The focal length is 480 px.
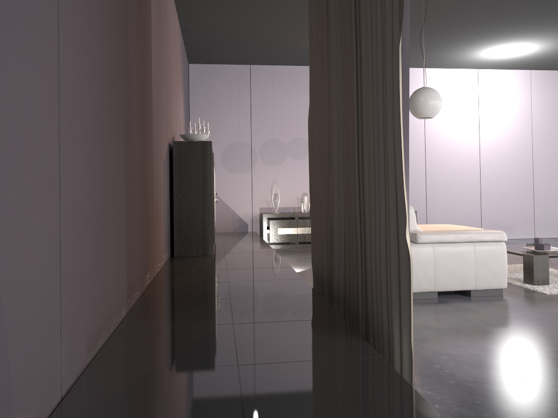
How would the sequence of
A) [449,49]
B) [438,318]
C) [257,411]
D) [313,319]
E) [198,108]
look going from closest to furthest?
[257,411] → [313,319] → [438,318] → [449,49] → [198,108]

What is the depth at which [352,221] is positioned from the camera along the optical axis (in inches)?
102

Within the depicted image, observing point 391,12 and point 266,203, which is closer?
point 391,12

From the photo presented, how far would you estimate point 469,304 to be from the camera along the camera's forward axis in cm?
369

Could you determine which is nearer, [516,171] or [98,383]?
[98,383]

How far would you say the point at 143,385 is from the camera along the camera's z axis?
145cm

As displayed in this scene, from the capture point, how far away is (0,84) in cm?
101

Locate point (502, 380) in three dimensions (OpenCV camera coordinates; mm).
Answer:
(1025, 894, 2211)

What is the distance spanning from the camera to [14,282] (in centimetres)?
107

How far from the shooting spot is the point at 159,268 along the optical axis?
365 cm

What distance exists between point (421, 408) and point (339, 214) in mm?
1694

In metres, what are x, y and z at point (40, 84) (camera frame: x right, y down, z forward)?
(-0.61, -0.26, 1.23)

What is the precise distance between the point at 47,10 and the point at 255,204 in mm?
6689

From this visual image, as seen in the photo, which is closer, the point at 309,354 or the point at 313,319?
the point at 309,354

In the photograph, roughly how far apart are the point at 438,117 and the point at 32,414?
8137mm

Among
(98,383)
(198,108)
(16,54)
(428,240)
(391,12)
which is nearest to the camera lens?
(16,54)

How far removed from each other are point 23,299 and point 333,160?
209 centimetres

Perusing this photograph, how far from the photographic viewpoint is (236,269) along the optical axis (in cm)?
367

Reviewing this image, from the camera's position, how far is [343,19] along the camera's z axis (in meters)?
2.72

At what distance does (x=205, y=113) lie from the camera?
7862mm

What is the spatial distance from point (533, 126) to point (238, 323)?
815 cm

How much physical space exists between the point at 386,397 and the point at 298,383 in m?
0.26

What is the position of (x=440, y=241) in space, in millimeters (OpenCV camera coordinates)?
(1295, 453, 3882)
